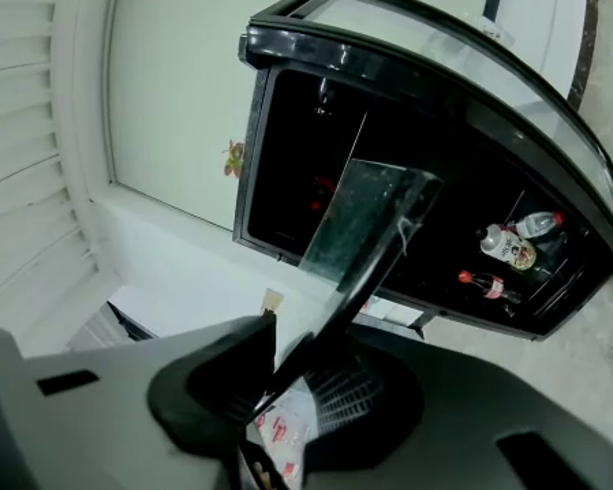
How far does the surface at (320,113) lie from the point of view of this shot? (in inches)
Answer:
Roughly 12.2 inches from the viewpoint.
Range to the surface at (231,88)? (in inches)
Answer:
It's roughly 30.4 inches from the lens.
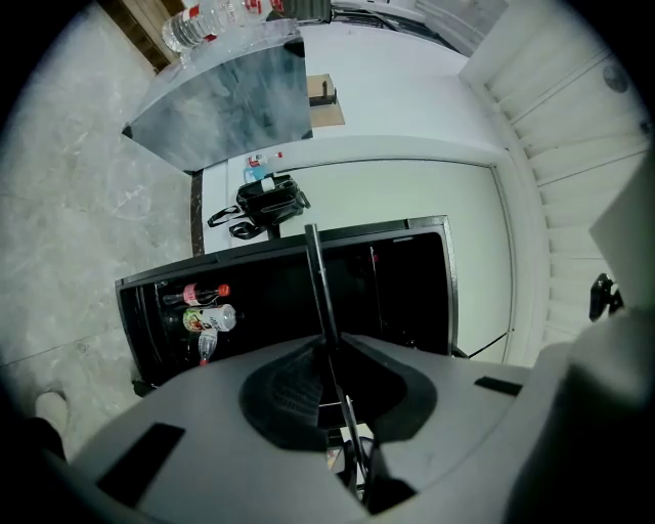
How far does the surface at (295,197) lie from the point of view of this shot? (in inches)
Answer:
Roughly 28.9 inches from the viewpoint.
Range to the shelf @ (276,292)? (in inches)
Answer:
It's roughly 23.0 inches from the lens.
